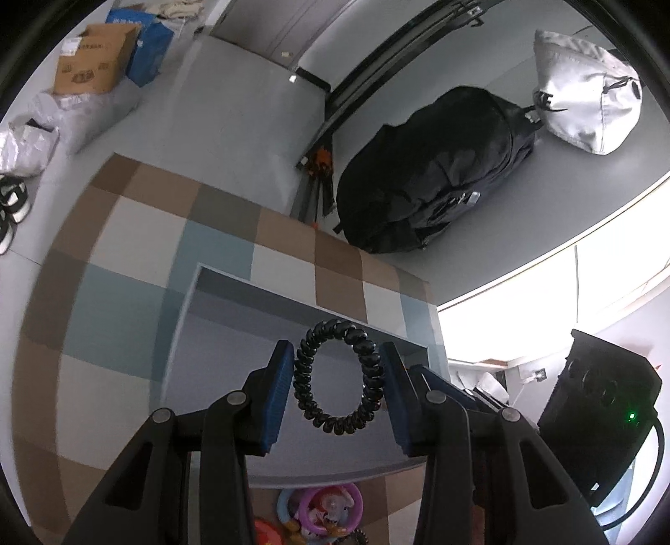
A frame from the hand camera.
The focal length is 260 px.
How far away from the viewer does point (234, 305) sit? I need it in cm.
~14.4 centimetres

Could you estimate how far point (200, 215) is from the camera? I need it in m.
~0.190 metres

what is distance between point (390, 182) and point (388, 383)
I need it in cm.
~43.8 centimetres

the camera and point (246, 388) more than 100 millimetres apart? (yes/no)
No

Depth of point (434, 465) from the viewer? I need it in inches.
~2.0 inches

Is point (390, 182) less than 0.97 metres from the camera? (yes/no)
Yes

